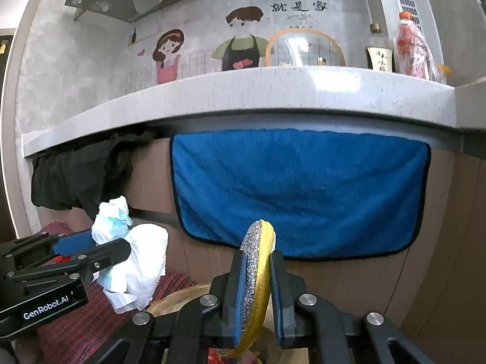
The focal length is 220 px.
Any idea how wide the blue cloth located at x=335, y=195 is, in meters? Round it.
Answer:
0.17 m
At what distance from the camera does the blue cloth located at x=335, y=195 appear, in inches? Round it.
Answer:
10 in
